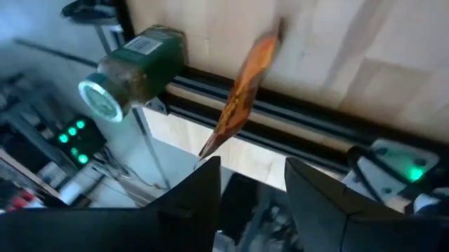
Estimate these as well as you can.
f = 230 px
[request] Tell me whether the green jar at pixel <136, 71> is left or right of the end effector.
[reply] left
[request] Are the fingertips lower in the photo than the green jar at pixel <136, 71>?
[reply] yes
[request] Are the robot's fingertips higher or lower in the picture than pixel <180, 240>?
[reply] higher
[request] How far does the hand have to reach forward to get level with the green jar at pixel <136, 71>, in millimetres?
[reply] 100 millimetres
